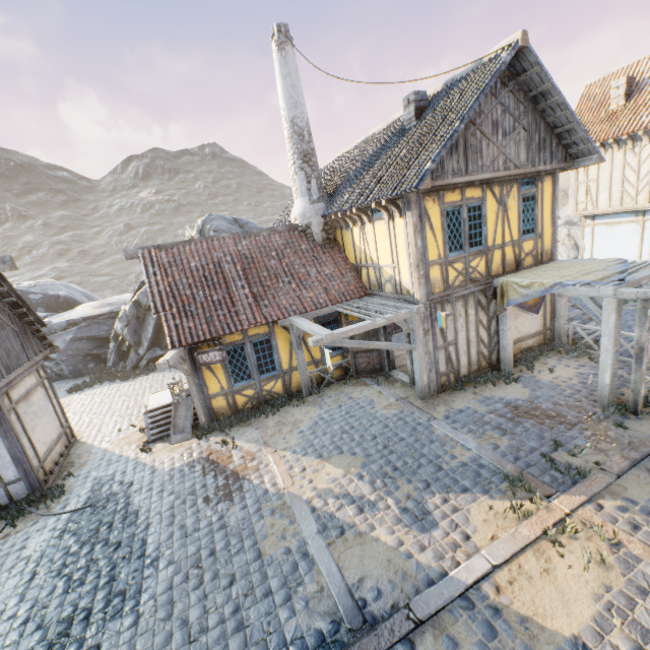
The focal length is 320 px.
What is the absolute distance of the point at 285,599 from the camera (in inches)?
197

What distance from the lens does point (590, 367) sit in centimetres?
991

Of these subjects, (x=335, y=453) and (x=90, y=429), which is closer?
(x=335, y=453)

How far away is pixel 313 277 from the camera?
37.5 feet

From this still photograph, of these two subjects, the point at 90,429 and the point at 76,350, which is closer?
the point at 90,429

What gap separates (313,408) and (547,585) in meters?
6.87

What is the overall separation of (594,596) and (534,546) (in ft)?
2.73

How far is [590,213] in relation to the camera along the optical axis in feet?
50.2

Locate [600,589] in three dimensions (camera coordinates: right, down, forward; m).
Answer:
(3.76, 3.61, 4.43)

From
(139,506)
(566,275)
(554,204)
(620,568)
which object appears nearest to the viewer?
(620,568)

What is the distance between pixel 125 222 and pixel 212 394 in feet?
259

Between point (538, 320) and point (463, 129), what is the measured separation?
22.7 ft

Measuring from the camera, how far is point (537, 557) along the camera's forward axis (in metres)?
4.97

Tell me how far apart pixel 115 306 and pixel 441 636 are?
2803 cm

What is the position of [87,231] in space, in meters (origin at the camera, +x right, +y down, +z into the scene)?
(-50.80, -20.13, 69.62)

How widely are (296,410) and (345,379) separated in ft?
7.51

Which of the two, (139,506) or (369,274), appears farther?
(369,274)

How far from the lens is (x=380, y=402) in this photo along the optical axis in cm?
1005

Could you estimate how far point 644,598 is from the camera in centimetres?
425

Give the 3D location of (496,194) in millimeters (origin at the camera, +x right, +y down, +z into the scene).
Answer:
(4969, -3790, 9438)

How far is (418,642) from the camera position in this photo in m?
4.23

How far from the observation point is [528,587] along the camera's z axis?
181 inches

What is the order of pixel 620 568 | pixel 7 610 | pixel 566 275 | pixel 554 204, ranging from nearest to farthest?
pixel 620 568, pixel 7 610, pixel 566 275, pixel 554 204
